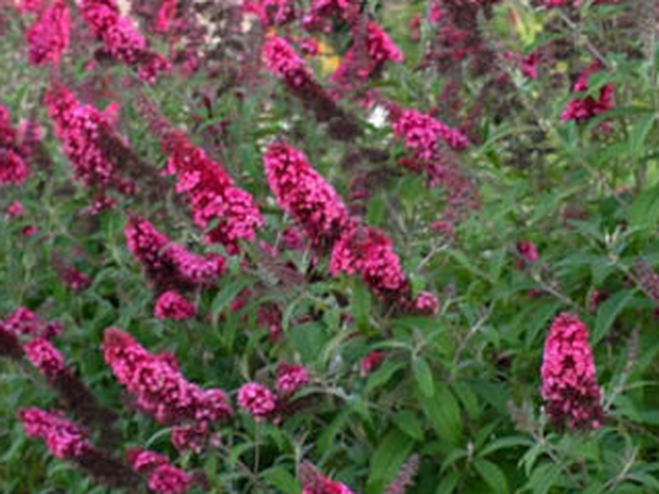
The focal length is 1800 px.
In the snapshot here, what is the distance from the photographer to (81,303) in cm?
378

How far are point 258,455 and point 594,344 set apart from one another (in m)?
0.62

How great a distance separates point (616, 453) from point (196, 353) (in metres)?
1.08

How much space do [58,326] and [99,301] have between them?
0.13 meters

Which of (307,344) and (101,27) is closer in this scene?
(307,344)

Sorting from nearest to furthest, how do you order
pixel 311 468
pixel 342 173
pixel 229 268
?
pixel 311 468 < pixel 229 268 < pixel 342 173

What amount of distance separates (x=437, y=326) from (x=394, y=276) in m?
0.13

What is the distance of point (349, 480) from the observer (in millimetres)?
2988

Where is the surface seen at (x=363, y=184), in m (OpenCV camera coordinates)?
(0.06, -0.11, 3.19)

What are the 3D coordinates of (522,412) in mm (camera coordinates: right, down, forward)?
(272, 234, 2543)

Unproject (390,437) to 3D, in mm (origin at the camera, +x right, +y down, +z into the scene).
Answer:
(97, 304, 2865)

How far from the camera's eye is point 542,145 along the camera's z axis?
3.28 metres

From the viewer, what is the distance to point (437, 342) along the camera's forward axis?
8.93 ft

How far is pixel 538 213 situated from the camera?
2921mm

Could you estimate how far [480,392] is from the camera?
2.88 m

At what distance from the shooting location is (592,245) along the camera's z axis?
2950mm

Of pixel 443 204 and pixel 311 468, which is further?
pixel 443 204

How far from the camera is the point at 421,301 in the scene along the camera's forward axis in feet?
8.86

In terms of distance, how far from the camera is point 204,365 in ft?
11.5

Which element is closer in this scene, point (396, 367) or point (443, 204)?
point (396, 367)

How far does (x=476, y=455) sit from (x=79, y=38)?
63.7 inches

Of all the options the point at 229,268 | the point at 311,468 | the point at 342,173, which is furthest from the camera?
the point at 342,173

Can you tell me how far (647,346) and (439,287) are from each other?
42 centimetres
